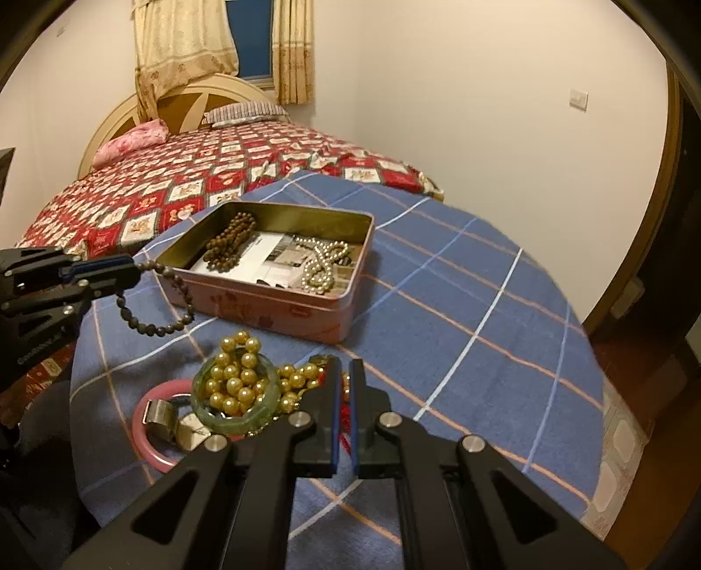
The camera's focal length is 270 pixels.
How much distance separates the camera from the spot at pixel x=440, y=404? About 17.7 cm from the camera.
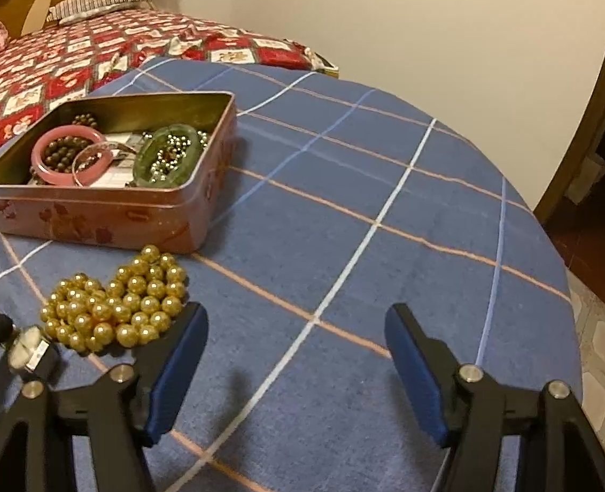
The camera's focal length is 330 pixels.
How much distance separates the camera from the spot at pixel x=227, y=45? About 53.2 cm from the camera.
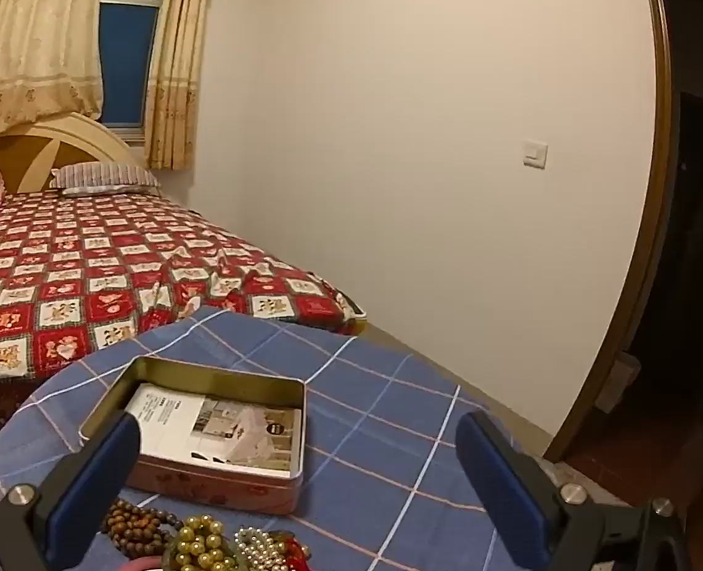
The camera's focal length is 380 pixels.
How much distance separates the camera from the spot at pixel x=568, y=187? About 114.5 cm from the camera.
